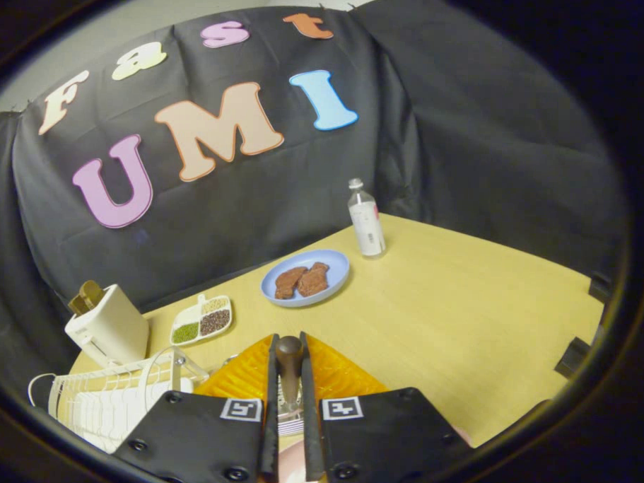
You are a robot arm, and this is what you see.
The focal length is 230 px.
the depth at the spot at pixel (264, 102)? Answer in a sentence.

That's 25.6 in.

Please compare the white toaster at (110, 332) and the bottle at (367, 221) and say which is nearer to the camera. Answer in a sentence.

That's the white toaster.

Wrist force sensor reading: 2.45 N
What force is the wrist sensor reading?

2.45 N

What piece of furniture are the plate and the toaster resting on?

Table

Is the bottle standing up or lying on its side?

Standing upright

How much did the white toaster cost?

Can't tell from the photo

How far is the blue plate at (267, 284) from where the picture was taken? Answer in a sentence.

The blue plate at (267, 284) sits about 20.6 in away.

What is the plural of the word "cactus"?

The plural of "cactus" is "cacti" or "cactuses".

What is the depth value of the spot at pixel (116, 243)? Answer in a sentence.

The spot at pixel (116, 243) sits about 21.9 in away.

